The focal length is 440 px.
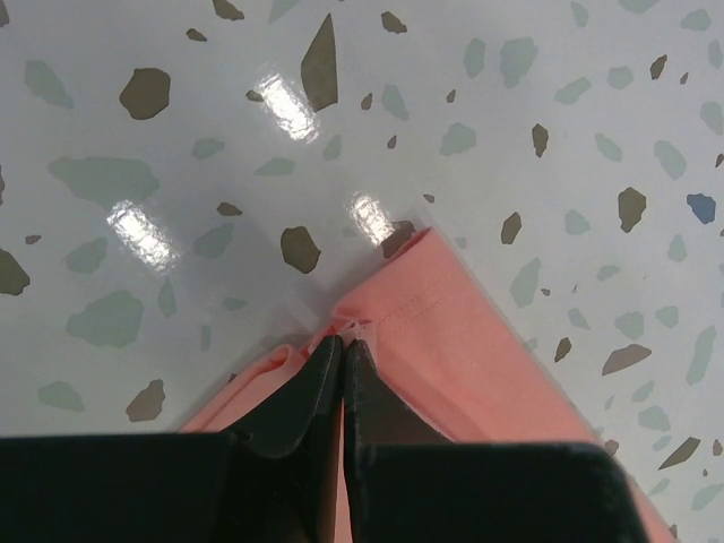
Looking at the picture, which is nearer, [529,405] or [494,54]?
[494,54]

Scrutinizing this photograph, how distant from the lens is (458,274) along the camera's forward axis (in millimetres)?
185

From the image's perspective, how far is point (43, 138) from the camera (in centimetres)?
14.8

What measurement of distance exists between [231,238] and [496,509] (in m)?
0.15

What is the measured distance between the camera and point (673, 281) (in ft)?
0.69

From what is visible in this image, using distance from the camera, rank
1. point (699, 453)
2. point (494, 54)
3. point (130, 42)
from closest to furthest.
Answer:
point (130, 42) → point (494, 54) → point (699, 453)

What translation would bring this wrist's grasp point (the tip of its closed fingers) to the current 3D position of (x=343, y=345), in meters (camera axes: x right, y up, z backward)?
(0.000, 0.001, 0.004)

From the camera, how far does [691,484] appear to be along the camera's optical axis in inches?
9.57

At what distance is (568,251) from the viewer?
0.20m

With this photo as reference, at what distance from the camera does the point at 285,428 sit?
7.6 centimetres

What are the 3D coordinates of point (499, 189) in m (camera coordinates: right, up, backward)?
(0.054, 0.036, -0.182)

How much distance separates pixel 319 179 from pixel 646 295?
0.16 meters

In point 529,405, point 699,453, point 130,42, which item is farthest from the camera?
point 699,453

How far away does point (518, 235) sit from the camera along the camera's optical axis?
0.19 metres

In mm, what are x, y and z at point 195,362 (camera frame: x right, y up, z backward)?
(-69, -35, -175)

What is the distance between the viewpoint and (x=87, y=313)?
0.16 metres

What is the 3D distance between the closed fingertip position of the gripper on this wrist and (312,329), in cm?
3.6

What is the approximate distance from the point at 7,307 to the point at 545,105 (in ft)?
0.72

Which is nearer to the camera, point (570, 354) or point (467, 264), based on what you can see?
point (467, 264)

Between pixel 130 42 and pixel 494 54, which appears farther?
pixel 494 54

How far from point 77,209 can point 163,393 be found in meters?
0.08

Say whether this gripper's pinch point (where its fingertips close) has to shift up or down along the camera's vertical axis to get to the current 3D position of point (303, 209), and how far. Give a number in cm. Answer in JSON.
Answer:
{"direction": "up", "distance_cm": 4.9}

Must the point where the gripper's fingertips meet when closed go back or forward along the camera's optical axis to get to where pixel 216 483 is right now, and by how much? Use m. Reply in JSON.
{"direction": "back", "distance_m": 0.115}

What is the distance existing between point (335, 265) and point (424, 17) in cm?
9.9

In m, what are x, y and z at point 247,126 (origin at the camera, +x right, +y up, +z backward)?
(-0.044, 0.054, -0.159)

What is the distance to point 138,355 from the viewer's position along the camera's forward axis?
0.17 metres

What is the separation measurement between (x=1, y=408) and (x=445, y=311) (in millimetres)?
176
